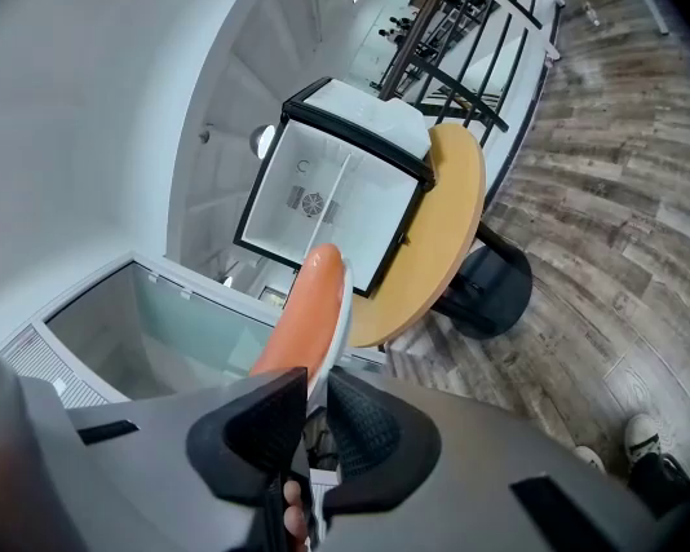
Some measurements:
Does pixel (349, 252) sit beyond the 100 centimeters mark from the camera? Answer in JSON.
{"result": false}
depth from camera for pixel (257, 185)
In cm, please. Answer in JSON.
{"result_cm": 48.3}
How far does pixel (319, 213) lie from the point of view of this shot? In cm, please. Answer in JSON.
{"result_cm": 72.4}
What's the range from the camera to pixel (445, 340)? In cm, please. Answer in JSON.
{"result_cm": 114.5}
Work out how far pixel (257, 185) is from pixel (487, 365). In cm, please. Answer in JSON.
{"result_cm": 122.6}
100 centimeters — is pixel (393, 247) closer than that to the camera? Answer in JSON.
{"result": true}
